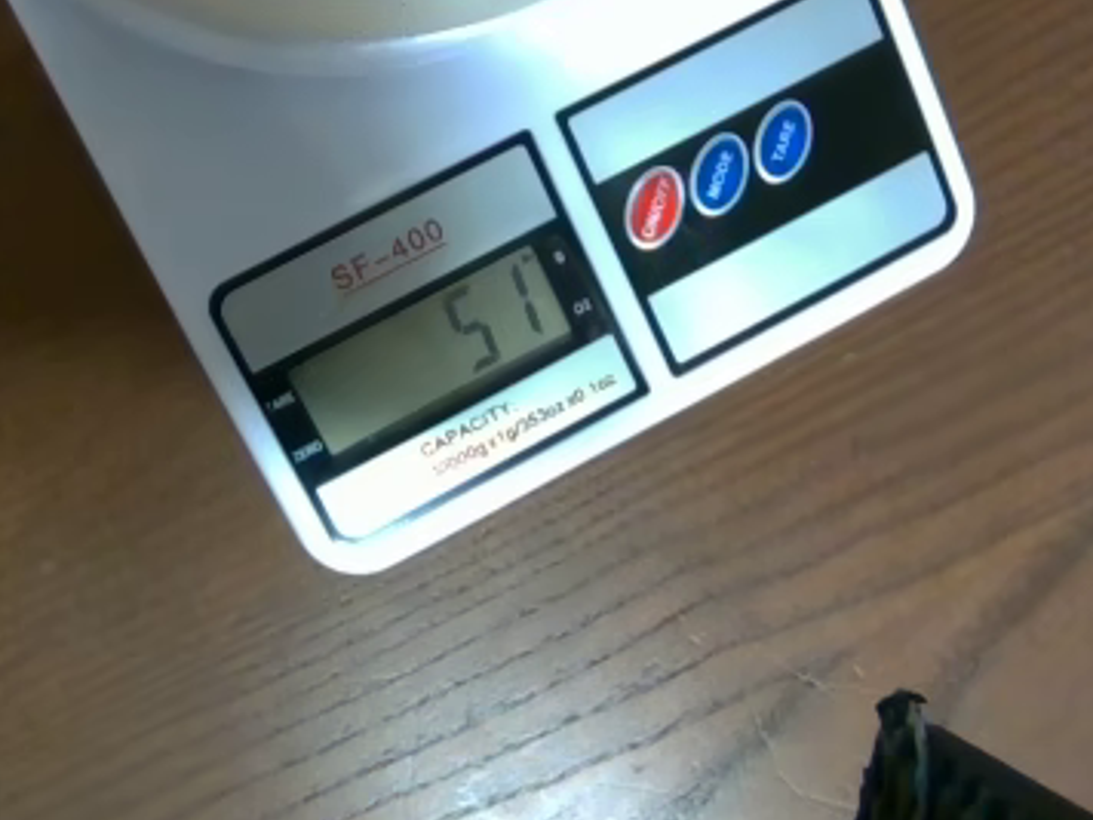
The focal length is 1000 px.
Query: Is the display narrower than 40 millimetres or not? Answer in JSON.
Result: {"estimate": true}
Query: From the display @ (489, 317) to the scale @ (495, 228): what is the 3D move in camera-relative left/right, up/down and forward/back? Give it in mm. No need to be exact. Positive means right and down and forward. Answer in JSON.
Result: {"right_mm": 1, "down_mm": -17, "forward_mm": -1}
